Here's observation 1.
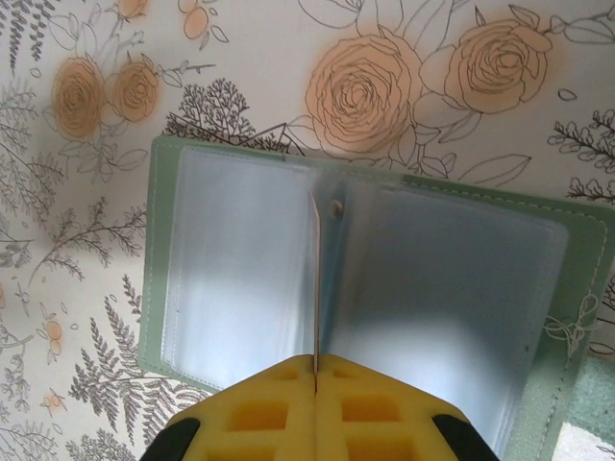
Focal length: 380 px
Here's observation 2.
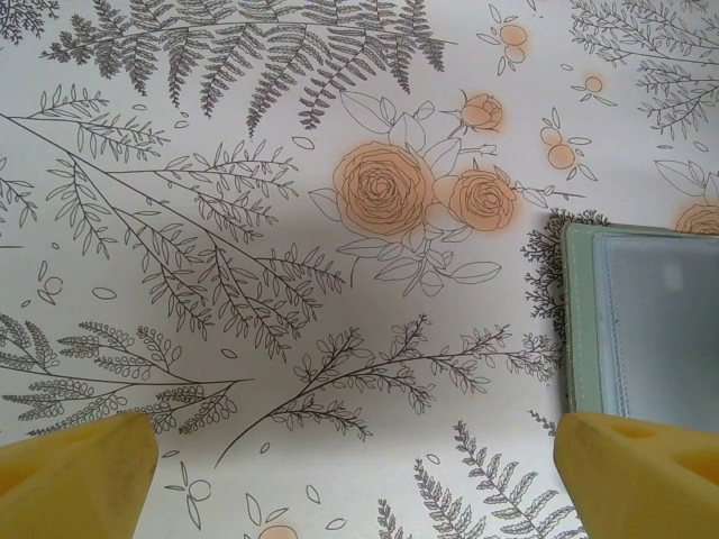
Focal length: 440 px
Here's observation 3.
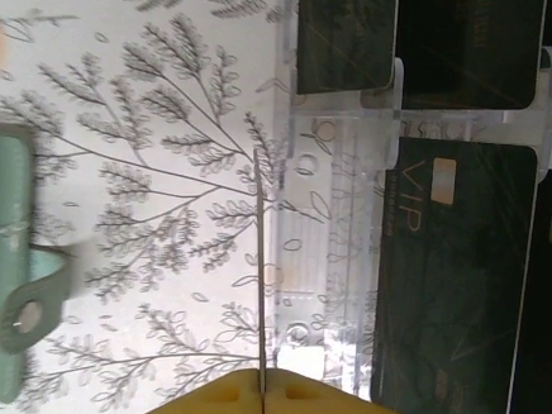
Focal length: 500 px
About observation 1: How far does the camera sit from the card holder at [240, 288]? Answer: 0.153 m
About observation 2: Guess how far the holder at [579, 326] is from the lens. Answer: 0.162 m
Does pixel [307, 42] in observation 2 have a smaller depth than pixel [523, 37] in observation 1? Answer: no
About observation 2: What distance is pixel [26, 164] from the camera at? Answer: 0.155 m
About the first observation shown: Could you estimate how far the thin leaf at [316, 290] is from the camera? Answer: 0.138 m
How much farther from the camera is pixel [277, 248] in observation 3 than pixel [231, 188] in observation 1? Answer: 0.028 m
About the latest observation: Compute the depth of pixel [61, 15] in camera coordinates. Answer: 0.167 m
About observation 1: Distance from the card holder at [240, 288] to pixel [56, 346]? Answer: 0.139 m
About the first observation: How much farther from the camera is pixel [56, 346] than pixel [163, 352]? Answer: 0.037 m
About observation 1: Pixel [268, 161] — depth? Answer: 0.142 m
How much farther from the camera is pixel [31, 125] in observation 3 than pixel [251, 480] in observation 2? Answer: 0.030 m
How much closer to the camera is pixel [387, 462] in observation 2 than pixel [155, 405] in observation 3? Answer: 0.040 m
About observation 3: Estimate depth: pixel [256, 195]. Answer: 0.174 m
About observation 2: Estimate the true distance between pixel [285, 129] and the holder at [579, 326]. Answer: 0.135 m
